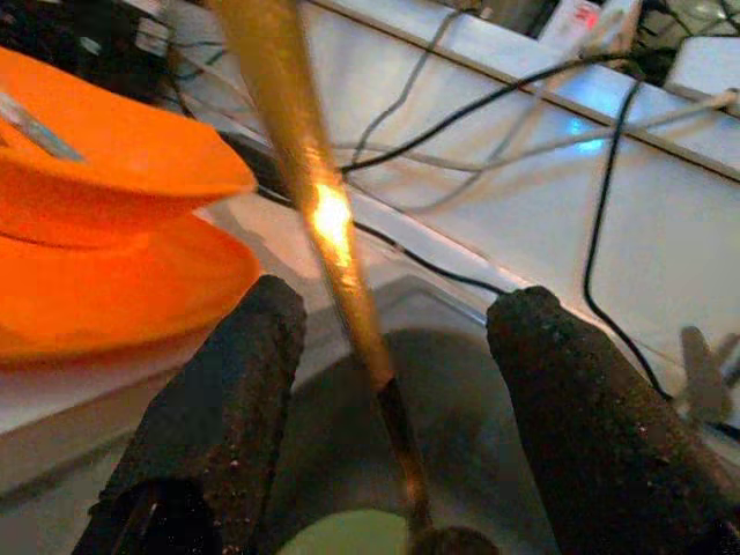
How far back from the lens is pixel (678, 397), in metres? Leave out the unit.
0.391
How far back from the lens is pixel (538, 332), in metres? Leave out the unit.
0.083
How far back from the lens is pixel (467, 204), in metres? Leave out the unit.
0.490
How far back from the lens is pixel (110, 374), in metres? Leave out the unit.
0.176
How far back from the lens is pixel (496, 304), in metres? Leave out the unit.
0.105
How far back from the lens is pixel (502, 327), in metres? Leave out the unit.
0.097
